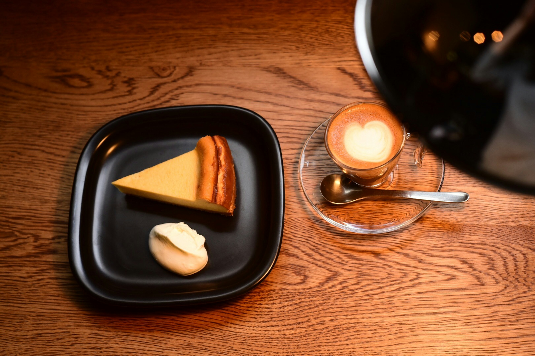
Estimate the camera's range to the cheesecake crust at column 216, row 173. In centimeters, please.
43.1 centimetres
Determine whether the clear glass saucer is positioned at a distance of less than 60 centimetres from the camera.
Yes
please estimate depth for the glass coffee cup
In centimeters, please.
40.5 centimetres
what depth is the metal spoon at
In centimeters, please.
42.0 centimetres
How far is the black square plate at column 134, row 217 away from the metal spoon at column 358, row 192? In centimeters, please.
19.8 centimetres
What distance separates the slice of cheesecake at column 190, row 179 from the camera? In centimeters, please.
44.7 centimetres
What depth does the camera see the surface at column 367, row 254 at? In centimeters, please.
41.5 centimetres
Please compare the surface at column 310, row 247 and the surface at column 153, row 36 and say which is nearer to the camera.
The surface at column 310, row 247
